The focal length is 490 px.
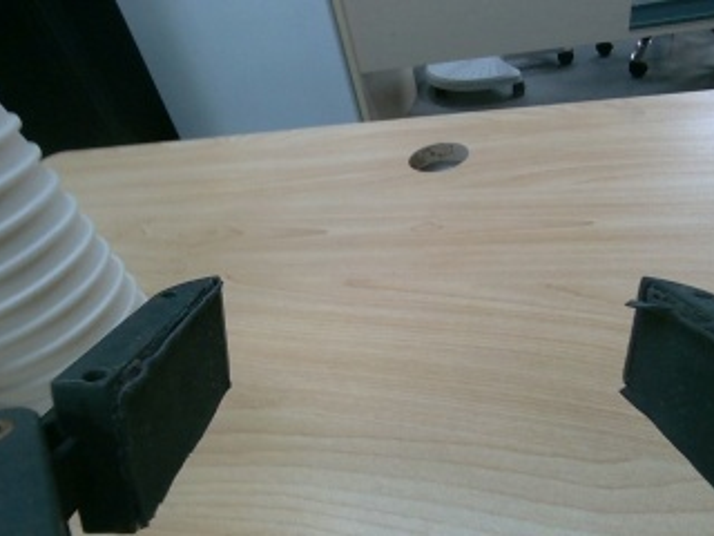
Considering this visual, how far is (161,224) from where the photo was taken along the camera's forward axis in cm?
42.2

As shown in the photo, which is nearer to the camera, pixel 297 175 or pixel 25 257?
pixel 25 257

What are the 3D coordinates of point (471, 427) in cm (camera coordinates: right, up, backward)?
(4.8, -6.7, -20.1)

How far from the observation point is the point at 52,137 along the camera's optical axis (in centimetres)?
145.6

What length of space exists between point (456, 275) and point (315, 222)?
5.01 inches

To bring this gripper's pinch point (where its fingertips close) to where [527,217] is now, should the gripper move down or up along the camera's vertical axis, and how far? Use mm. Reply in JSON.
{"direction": "up", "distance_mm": 38}

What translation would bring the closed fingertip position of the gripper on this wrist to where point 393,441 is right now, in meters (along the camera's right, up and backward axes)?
(0.001, -0.067, -0.094)

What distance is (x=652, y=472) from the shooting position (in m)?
0.168

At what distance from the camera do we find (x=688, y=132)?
32.8 centimetres

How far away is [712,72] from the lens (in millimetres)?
1579

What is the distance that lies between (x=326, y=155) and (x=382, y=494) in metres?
0.326

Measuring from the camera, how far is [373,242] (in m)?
0.322

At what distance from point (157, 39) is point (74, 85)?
17.20 inches

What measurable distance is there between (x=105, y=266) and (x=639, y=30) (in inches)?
55.67

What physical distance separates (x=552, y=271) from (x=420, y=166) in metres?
0.163

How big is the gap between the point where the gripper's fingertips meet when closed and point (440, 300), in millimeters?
156

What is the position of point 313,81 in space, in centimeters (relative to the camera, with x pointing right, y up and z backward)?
(-13.9, 60.4, -157.6)

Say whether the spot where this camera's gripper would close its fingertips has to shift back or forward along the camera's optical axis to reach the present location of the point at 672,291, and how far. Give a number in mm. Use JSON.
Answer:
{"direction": "back", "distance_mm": 30}

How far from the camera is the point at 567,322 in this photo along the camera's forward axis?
9.03 inches

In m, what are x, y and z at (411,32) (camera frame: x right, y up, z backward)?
(0.162, 0.690, -1.409)

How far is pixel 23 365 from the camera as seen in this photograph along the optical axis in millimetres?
219

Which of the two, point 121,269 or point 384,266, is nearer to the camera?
point 121,269

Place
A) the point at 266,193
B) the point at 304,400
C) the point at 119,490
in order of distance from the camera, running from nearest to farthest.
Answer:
1. the point at 119,490
2. the point at 304,400
3. the point at 266,193

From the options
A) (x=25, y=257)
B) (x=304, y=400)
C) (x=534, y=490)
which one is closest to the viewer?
(x=534, y=490)

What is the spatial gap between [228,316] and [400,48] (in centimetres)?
136.0

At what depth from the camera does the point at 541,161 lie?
0.348m

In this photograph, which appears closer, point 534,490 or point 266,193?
point 534,490
